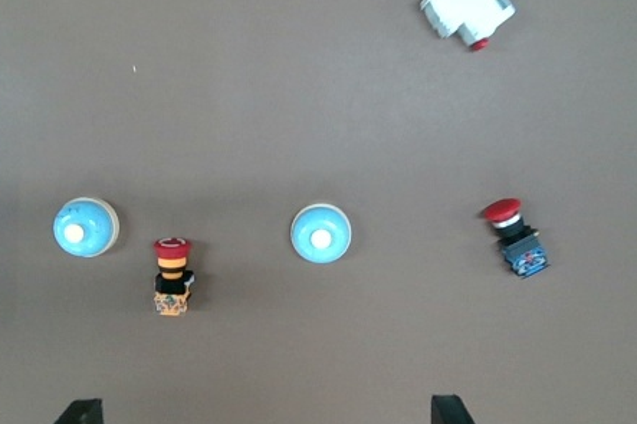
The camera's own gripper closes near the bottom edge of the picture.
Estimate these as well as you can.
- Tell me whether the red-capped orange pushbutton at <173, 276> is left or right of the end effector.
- Left
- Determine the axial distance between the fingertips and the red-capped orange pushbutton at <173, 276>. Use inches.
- 16 inches
